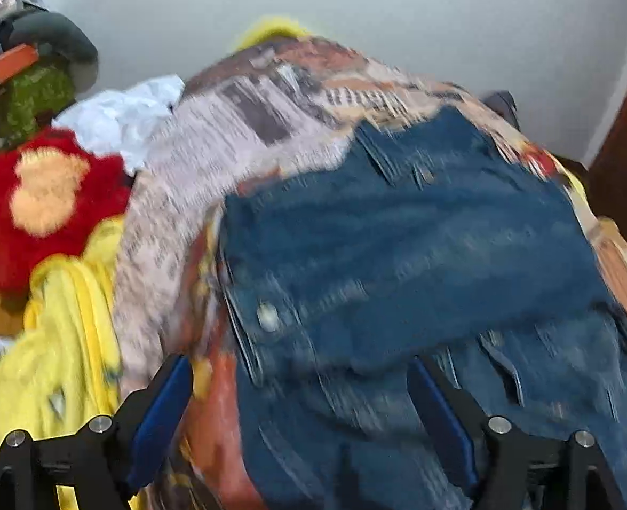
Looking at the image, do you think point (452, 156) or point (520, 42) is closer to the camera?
point (452, 156)

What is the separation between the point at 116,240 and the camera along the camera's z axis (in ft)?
1.22

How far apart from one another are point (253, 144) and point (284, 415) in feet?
1.28

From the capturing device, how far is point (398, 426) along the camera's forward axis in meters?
0.22

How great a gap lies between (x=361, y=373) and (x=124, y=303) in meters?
0.23

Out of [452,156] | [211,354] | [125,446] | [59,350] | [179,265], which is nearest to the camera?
[125,446]

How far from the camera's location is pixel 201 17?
1080mm

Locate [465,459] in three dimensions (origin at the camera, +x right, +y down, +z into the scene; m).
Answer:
(0.038, 0.049, 0.062)

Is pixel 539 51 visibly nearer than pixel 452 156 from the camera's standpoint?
No

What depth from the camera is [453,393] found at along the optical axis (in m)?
0.08

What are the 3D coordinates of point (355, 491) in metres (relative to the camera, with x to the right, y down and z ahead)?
(0.032, 0.170, 0.191)

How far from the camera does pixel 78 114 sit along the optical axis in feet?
1.89

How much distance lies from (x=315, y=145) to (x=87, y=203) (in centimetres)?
34.4

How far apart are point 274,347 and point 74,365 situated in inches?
6.68

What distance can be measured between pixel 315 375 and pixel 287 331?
0.138 feet

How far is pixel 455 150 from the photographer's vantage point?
392 mm

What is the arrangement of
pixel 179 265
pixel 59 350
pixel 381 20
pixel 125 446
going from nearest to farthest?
1. pixel 125 446
2. pixel 59 350
3. pixel 179 265
4. pixel 381 20

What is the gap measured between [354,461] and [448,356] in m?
0.12

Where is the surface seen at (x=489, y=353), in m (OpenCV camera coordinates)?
(0.158, 0.086, 0.253)

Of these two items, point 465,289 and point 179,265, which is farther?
point 179,265

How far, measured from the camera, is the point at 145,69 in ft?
3.97

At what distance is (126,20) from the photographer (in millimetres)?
997

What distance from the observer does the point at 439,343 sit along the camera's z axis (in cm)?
26.3
